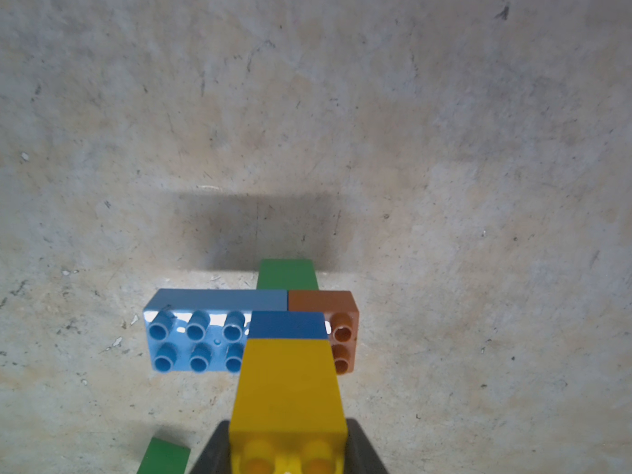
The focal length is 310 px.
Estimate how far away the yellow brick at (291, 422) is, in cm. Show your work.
Physical span ≈ 3.2 cm
Edges: (231, 422), (345, 422)
Apparent span = 345 - 231 = 114 px
Depth = focal length × physical span / apparent span = 310 × 3.2 / 114 = 8.7 cm
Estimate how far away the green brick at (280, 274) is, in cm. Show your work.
Physical span ≈ 3.2 cm
Edges: (258, 274), (315, 274)
Apparent span = 315 - 258 = 57 px
Depth = focal length × physical span / apparent span = 310 × 3.2 / 57 = 17.4 cm
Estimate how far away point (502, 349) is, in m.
0.215
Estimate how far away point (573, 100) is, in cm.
16.1
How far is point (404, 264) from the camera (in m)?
0.192
